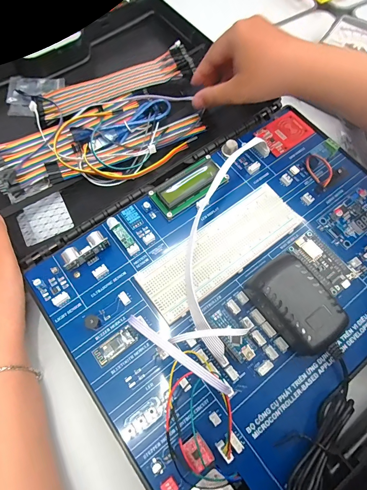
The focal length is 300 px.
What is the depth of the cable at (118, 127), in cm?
37.0
